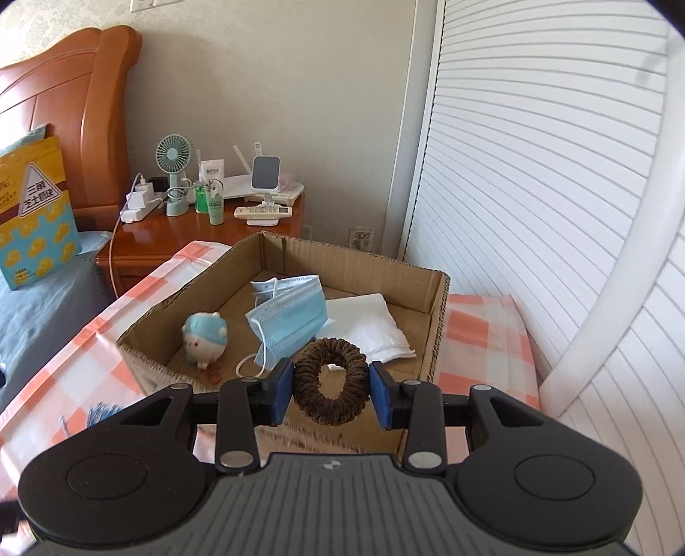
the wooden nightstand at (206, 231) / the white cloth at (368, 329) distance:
497 mm
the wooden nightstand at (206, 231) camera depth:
675 mm
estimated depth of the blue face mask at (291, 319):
318 mm
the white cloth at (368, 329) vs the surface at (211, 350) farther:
the white cloth at (368, 329)
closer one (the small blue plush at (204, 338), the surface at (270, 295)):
the small blue plush at (204, 338)
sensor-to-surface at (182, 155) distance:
678 mm
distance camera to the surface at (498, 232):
490 mm
